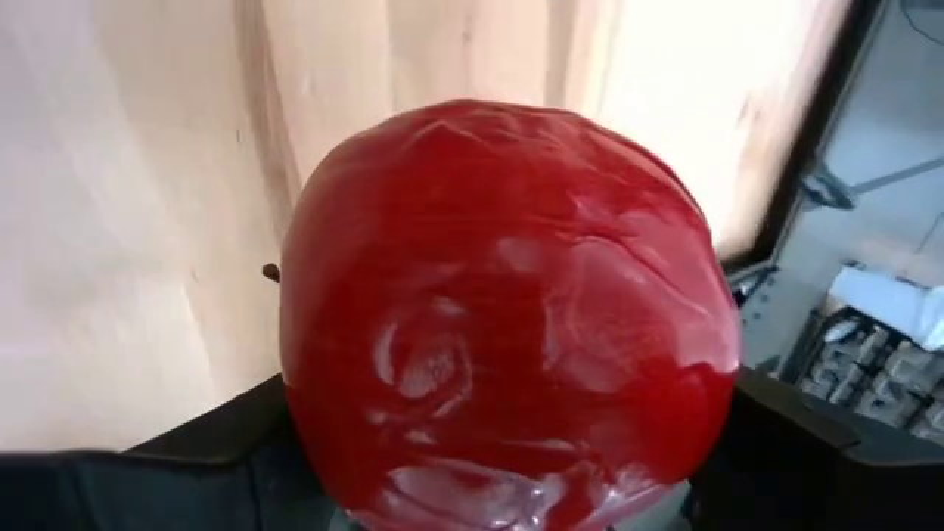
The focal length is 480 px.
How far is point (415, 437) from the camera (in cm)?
6.2
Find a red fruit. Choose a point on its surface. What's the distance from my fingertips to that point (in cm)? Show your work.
Where the fingertips would meet: pixel (514, 349), depth ≈ 10.9 cm
Red fruit: pixel (512, 329), depth ≈ 6.1 cm
Forward = object depth - fingertip depth = 6.1 - 10.9 = -4.8 cm
Right of the fingertips ≈ -0.5 cm
Down from the fingertips ≈ -1.1 cm
Total distance = √(forward² + right² + down²) = √((-4.8)² + (-0.5)² + (-1.1)²) = 4.9 cm
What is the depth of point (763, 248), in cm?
43.6
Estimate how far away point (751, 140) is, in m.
0.356
